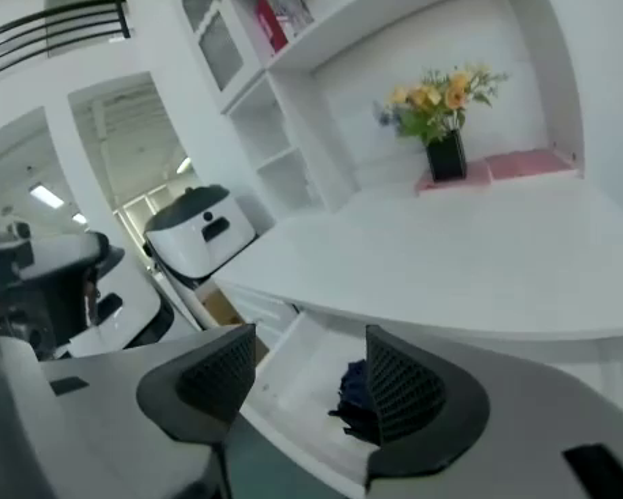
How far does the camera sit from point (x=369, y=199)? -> The camera is 26.1 in from point (x=369, y=199).
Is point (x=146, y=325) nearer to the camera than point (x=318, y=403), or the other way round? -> Should be point (x=318, y=403).
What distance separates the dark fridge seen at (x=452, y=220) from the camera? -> I can't answer that: there isn't a dark fridge in the photo.
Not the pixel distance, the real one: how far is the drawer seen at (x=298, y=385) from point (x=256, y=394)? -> Around 3.2 in, point to point.
